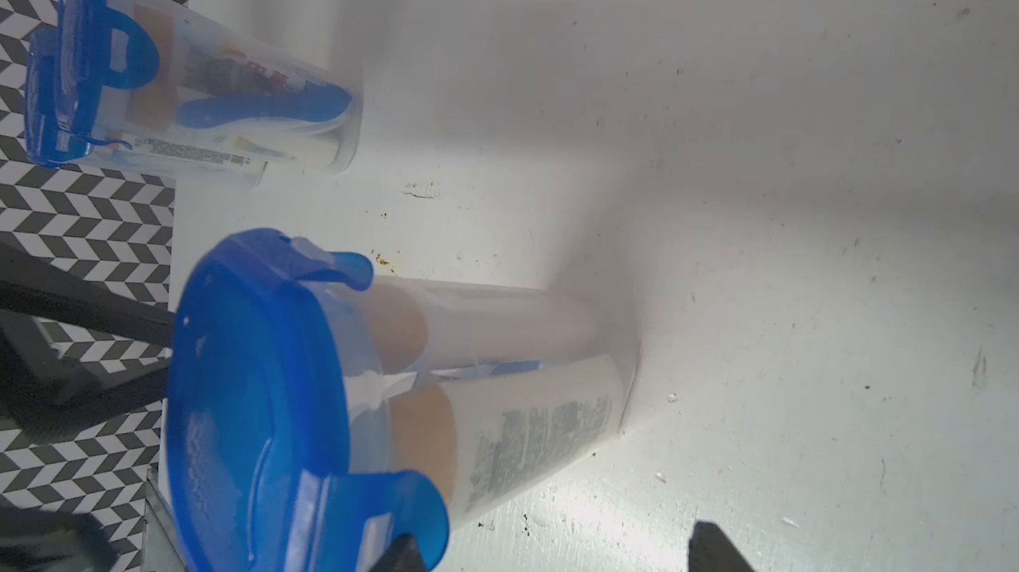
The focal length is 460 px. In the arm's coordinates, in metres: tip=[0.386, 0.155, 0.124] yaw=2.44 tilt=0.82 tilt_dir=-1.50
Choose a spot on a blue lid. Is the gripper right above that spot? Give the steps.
Blue lid: pixel (285, 523)
Spot straight below the gripper: (700, 452)
Offset right in the picture ~ -0.036 m
Offset up in the picture ~ 0.007 m (as if seen from straight overhead; perspective puts the point's pixel below the landing spot)
Picture right, in the arm's axes = (cos(yaw), sin(yaw)) = (cos(2.44), sin(2.44)) = (-0.764, 0.645)
Picture up, in the arm's axes = (-sin(yaw), cos(yaw)) = (-0.645, -0.764)
Move = offset right * picture right + offset up * picture up = -0.036 * (-0.764, 0.645) + 0.007 * (-0.645, -0.764) = (0.023, -0.029) m
Goal = tip + move = (0.386, 0.155) + (0.023, -0.029) = (0.409, 0.126) m
Distance to move = sqrt(0.023**2 + (-0.029)**2) = 0.037 m
Lined up (within 0.02 m)? 0.037 >= 0.02, so no
